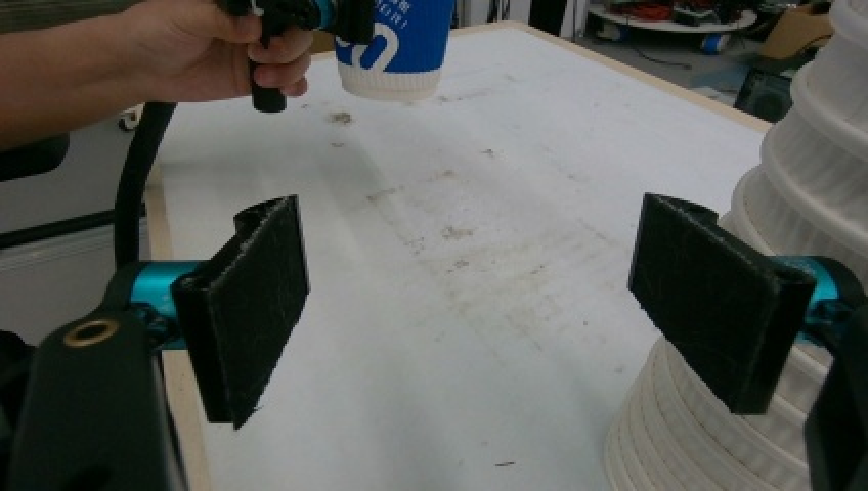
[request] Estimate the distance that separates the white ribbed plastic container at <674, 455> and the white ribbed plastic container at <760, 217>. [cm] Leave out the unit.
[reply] 8.4
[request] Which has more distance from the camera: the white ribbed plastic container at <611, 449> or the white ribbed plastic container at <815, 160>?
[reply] white ribbed plastic container at <611, 449>
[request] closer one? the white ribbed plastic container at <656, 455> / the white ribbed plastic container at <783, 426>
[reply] white ribbed plastic container at <783, 426>
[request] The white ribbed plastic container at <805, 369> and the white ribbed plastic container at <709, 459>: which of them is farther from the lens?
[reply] white ribbed plastic container at <709, 459>
